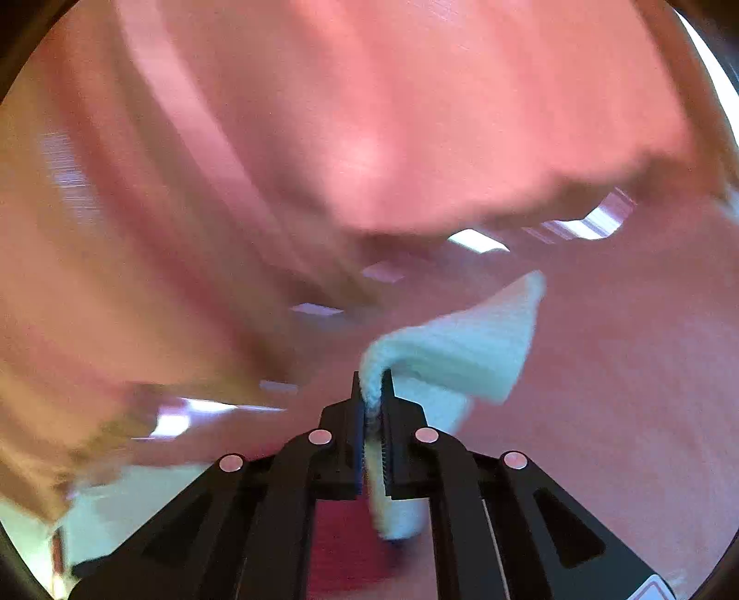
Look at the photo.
<question>Can you tell how far the spot at pixel (362, 219) is from the camera? I need it in m. No need to be exact. Digits only.</question>
<answer>0.25</answer>
<question>Can you tell how far the spot at pixel (583, 335) is from the camera? I need it in m. No need to be exact. Digits only.</question>
<answer>0.20</answer>
<question>Can you tell how far the spot at pixel (365, 295) is from the camera? I need it in m. No need to be exact. Digits only.</question>
<answer>0.31</answer>
<question>Can you tell how far the spot at pixel (181, 161) is from the camera? I need it in m. No need to be exact. Digits only.</question>
<answer>0.16</answer>
<question>Can you tell how far the spot at pixel (324, 217) is from the camera? I need it in m. No need to be exact. Digits only.</question>
<answer>0.25</answer>
<question>Can you tell how far the spot at pixel (505, 250) is from the camera? I need it in m. No need to be exact. Digits only.</question>
<answer>0.30</answer>
<question>Can you tell how far the spot at pixel (155, 363) is from the camera? I need it in m. No need to be exact. Digits only.</question>
<answer>0.22</answer>
